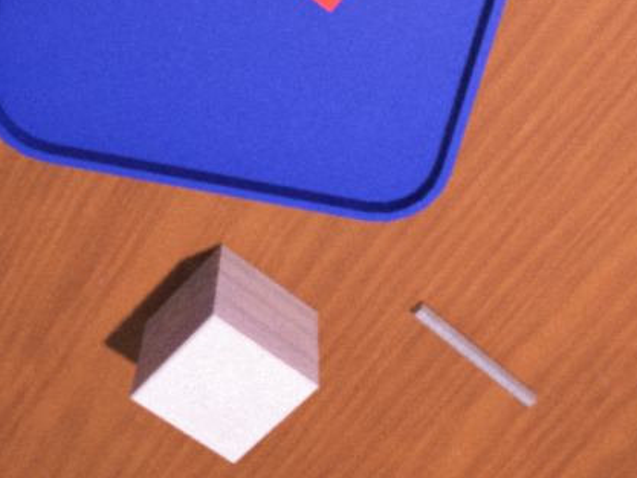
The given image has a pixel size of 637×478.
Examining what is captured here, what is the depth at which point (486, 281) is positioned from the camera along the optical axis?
0.436 m

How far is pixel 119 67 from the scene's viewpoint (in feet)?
1.252

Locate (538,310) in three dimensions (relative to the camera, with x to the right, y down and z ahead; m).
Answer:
(0.093, 0.030, 0.444)

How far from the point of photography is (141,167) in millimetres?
396

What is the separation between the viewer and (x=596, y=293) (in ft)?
1.444

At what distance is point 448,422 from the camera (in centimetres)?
47.5

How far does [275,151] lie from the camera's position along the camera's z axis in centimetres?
40.0

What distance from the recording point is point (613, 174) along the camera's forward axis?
41.1 cm

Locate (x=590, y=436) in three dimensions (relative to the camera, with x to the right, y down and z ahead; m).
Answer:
(0.124, 0.090, 0.481)

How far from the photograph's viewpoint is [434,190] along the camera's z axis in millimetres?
399
